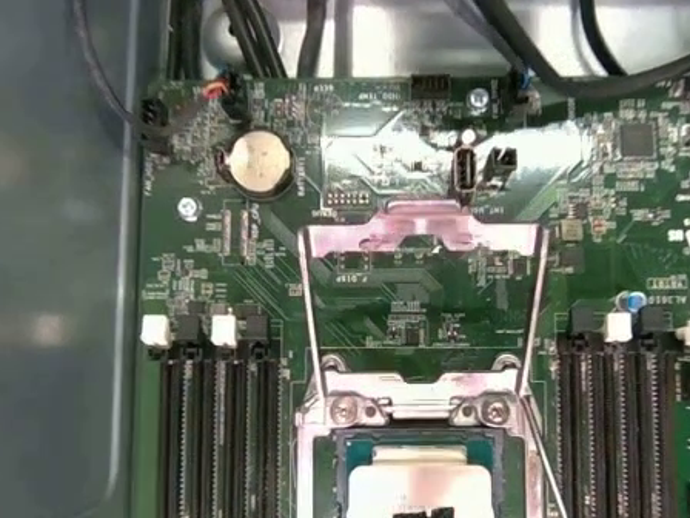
(1) Tell me the distance from the viewpoint to the point at pixel (421, 233). Measure in m. Digits only.
Solution: 0.196
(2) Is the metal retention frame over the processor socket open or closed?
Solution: The metal retention frame is open.
(3) Tell me how far into the scene the surface at (42, 90) sits, measured from the camera. Measure in m. Digits only.
Solution: 0.157
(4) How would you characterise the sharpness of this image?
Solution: The image is somewhat soft, and much of the small printed text is difficult to read.
(5) quick check: the surface at (589, 148) or the surface at (20, 80) closer to cam?
Solution: surface at (20, 80)
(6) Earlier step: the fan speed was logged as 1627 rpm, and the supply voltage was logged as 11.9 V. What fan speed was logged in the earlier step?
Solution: 1627 rpm
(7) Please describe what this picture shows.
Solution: The picture shows a green circuit board inside a metal enclosure, with a processor in a metal-framed socket, long dark slots on both sides of it, a round coin-cell battery and several dark cables along the top.
(8) Estimate, in the real 3D scene, the distance from the surface at (20, 80) to the point at pixel (421, 233). Measure in m. Digits only.
Solution: 0.115
